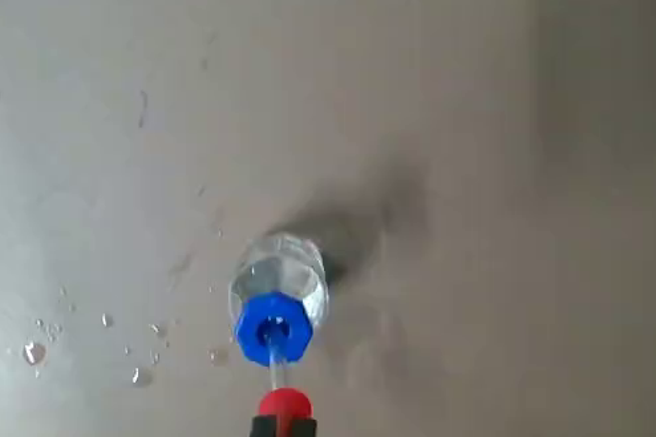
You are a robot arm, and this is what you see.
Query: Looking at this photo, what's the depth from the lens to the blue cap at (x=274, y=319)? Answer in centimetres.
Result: 24.3 cm
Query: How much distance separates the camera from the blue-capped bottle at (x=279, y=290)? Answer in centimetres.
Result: 24.9 cm
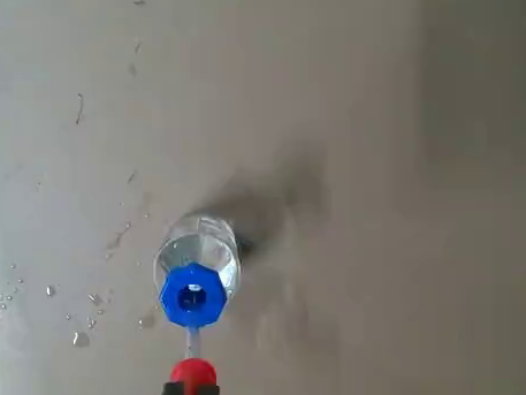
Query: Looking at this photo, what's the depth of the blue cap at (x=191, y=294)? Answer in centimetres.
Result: 24.6 cm
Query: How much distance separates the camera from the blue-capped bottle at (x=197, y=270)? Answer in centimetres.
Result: 23.7 cm
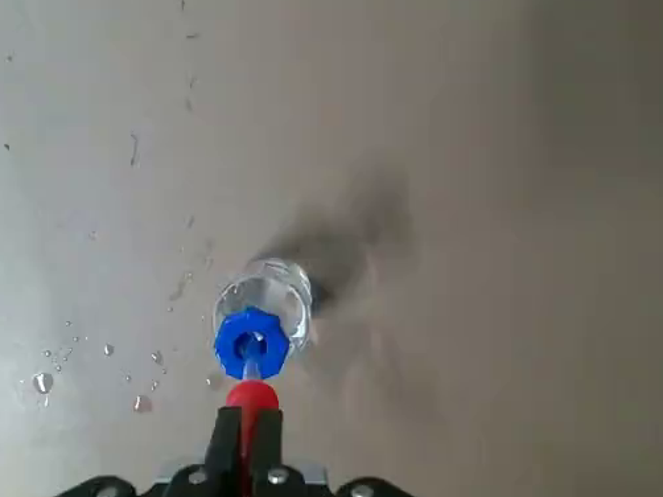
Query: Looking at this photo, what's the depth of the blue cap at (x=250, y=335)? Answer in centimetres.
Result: 24.4 cm
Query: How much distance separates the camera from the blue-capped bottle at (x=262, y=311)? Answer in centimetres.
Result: 26.0 cm
